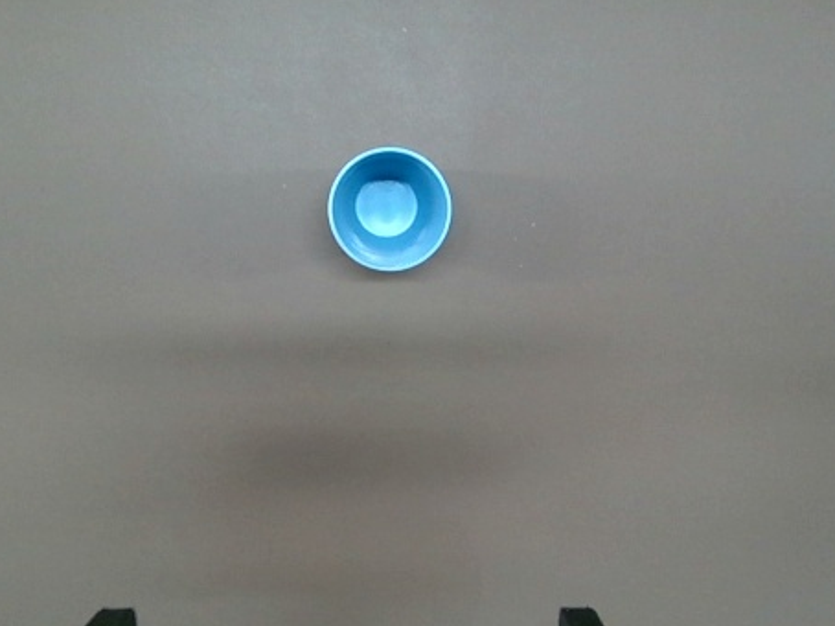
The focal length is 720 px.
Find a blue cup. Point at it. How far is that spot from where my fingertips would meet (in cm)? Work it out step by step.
Where the fingertips would meet: pixel (350, 623), depth ≈ 16.4 cm
Blue cup: pixel (387, 197), depth ≈ 55.9 cm
Ahead = object depth - fingertip depth = 55.9 - 16.4 = 39.5 cm
Right of the fingertips ≈ 0.4 cm
Down from the fingertips ≈ -18.4 cm
Straight-line distance = √(ahead² + right² + down²) = √(39.5² + 0.4² + (-18.4)²) = 43.6 cm
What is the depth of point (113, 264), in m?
0.56
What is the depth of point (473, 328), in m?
0.59
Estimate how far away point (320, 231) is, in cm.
56.4
